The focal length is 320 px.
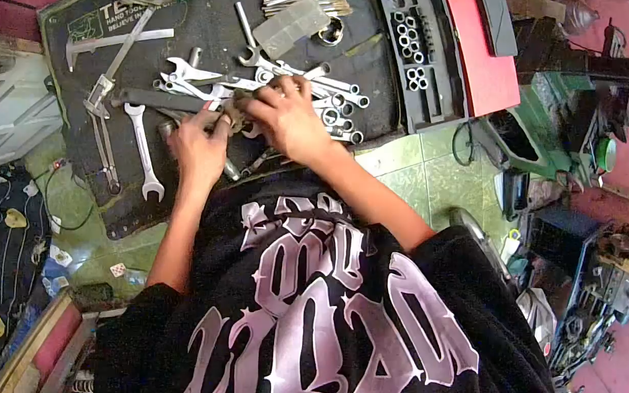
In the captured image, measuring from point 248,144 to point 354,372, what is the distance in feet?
1.480

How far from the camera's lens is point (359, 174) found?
453 mm

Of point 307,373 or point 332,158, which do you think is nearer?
point 307,373

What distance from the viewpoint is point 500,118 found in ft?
4.580

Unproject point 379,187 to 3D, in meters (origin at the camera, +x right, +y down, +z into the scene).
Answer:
(0.094, -0.012, 0.445)

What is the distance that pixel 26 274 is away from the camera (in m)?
0.946

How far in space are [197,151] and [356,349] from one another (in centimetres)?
31.7

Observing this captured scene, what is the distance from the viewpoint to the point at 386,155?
1455mm

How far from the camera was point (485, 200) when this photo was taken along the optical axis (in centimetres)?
164.2

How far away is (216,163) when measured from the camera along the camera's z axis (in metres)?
0.417

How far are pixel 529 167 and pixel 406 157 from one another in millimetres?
754

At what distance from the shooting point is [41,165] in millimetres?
1061

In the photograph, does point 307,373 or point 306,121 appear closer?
point 307,373

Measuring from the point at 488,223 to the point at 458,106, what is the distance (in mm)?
1366

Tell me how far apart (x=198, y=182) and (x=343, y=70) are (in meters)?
0.341

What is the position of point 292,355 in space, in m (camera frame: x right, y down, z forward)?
(-0.013, 0.117, 0.210)

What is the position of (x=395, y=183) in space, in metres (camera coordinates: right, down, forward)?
(0.399, -0.062, 1.505)

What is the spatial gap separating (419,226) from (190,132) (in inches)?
13.30

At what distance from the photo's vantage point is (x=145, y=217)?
0.537m

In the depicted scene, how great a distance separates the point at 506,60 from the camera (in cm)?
60.1
